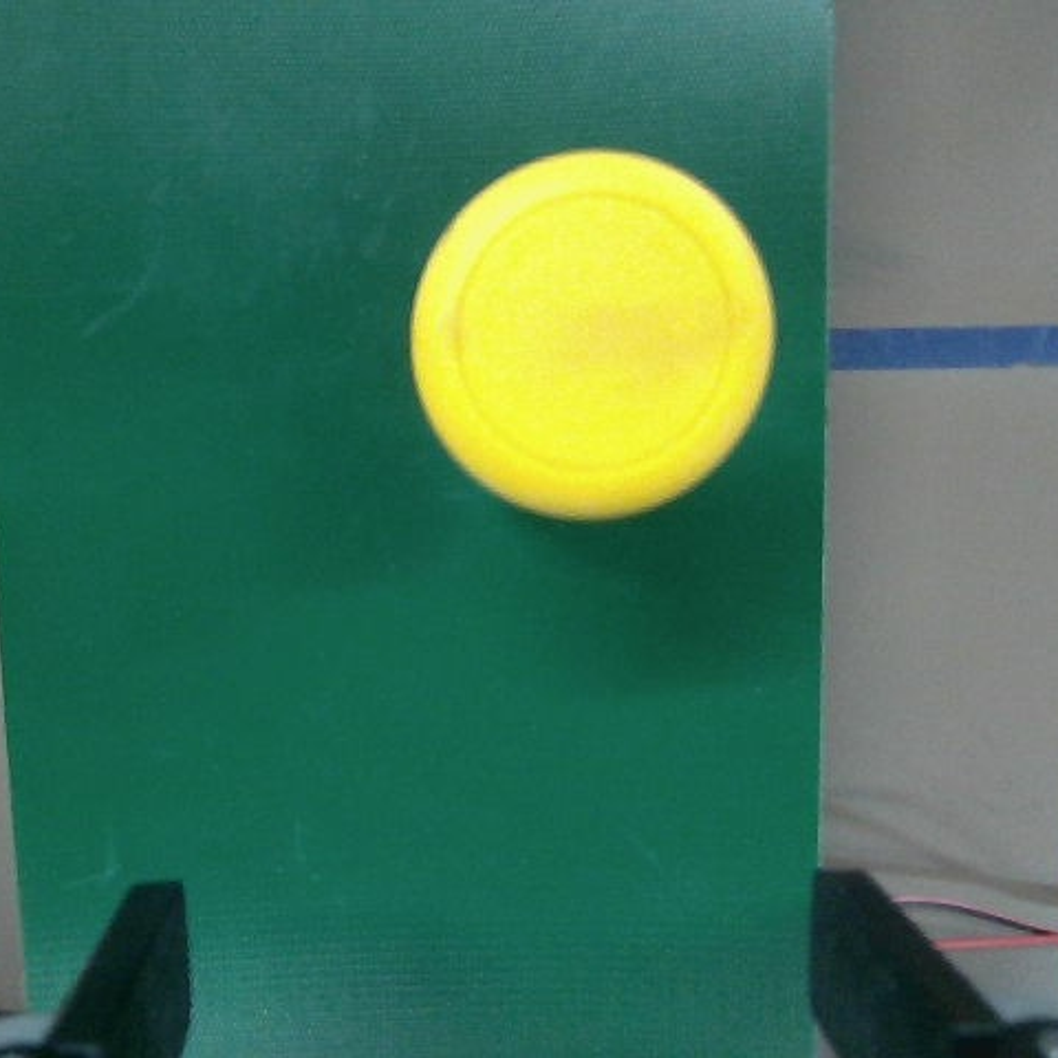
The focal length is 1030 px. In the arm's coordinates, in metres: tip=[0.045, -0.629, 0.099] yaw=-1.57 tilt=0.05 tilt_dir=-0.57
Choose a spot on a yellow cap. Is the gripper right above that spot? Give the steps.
Yellow cap: pixel (594, 329)
Spot straight below the gripper: (477, 830)
Gap right in the image ≈ 0.014 m
Gap up in the image ≈ 0.085 m
Image right, in the arm's axes = (cos(yaw), sin(yaw)) = (cos(-1.57), sin(-1.57)) = (0.001, -1.000)
Image up, in the arm's axes = (-sin(yaw), cos(yaw)) = (1.000, 0.001)
Move = gap right × image right + gap up × image up = 0.014 × (0.001, -1.000) + 0.085 × (1.000, 0.001) = (0.085, -0.014) m
New position = tip + move = (0.045, -0.629) + (0.085, -0.014) = (0.130, -0.643) m
Length of the move = √(0.085² + (-0.014)²) = 0.086 m
Lined up (within 0.02 m)? 0.086 ≥ 0.02, so no
